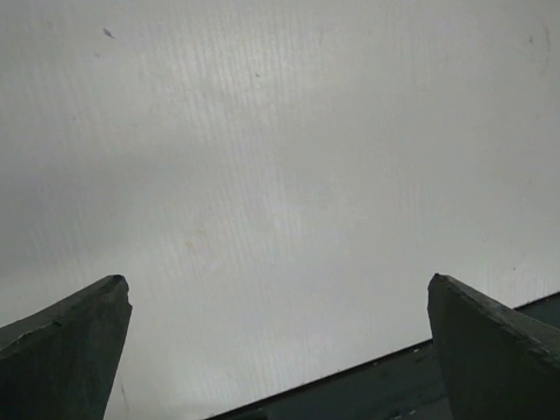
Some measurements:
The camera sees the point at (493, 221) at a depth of 17 in.
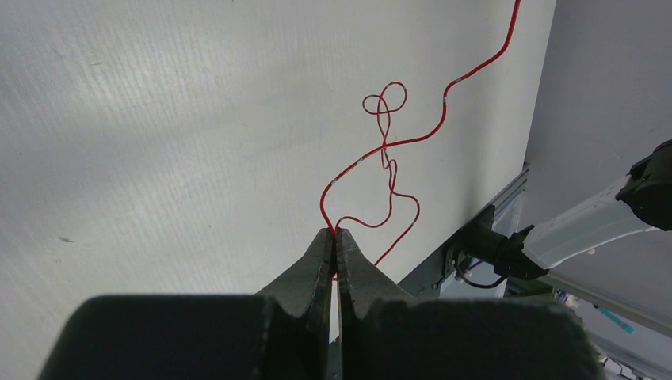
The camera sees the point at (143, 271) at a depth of 9 in.
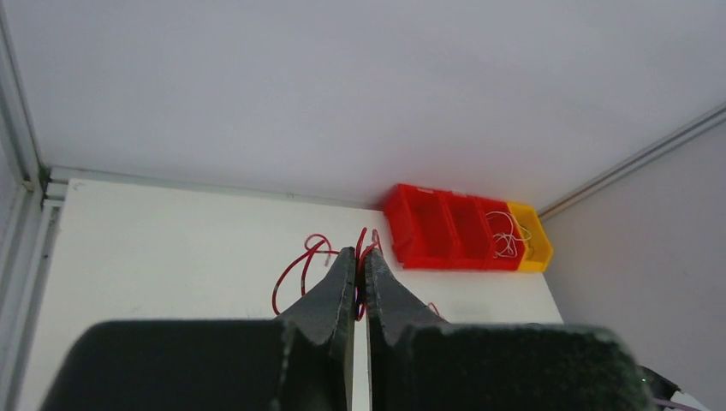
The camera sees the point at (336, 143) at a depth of 26 in.
